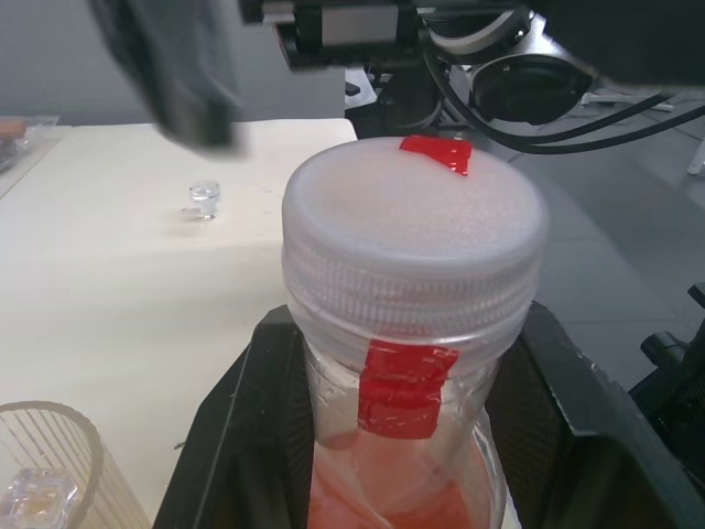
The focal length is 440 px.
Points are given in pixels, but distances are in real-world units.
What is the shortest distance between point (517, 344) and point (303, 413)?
0.112ft

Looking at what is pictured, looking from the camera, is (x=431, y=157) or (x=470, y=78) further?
(x=470, y=78)

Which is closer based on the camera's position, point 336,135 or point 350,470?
point 350,470

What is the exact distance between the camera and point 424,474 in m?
0.076

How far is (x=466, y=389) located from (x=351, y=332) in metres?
0.020

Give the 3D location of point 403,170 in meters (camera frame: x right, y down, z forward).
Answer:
(0.008, -0.015, 0.066)

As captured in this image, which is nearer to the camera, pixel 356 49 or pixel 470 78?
pixel 356 49

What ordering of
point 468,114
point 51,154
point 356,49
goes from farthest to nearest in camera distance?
point 51,154 > point 468,114 > point 356,49

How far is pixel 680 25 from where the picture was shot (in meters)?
0.082

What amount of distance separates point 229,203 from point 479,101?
26.6cm

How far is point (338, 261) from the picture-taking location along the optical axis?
0.177ft

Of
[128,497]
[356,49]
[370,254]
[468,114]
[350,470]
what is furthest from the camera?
[468,114]

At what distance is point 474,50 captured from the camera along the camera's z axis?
256 millimetres

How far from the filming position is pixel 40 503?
15.9cm

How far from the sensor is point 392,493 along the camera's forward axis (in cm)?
7.9

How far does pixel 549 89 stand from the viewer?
25.6cm

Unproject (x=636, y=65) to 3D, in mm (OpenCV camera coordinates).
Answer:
(60, -42, 91)

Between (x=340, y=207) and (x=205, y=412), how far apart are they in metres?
0.034

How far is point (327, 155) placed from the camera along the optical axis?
0.070 meters

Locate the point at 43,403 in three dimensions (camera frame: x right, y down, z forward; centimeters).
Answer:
(-10.9, 4.8, 15.1)

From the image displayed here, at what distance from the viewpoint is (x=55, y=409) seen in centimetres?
15.0
